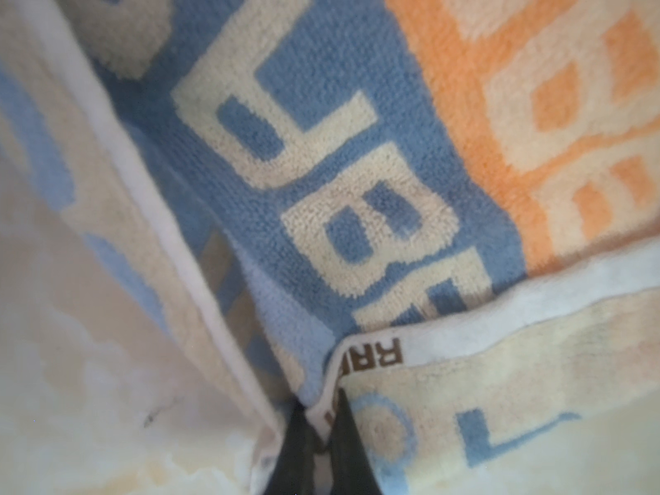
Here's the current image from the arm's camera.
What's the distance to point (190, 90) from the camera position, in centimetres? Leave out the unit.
6.1
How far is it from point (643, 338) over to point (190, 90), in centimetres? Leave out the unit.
14.2
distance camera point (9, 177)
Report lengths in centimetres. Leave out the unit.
7.3
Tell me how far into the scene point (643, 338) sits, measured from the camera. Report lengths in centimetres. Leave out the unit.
8.7
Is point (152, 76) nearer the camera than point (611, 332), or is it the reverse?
point (152, 76)
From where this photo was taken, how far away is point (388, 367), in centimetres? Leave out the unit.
8.5
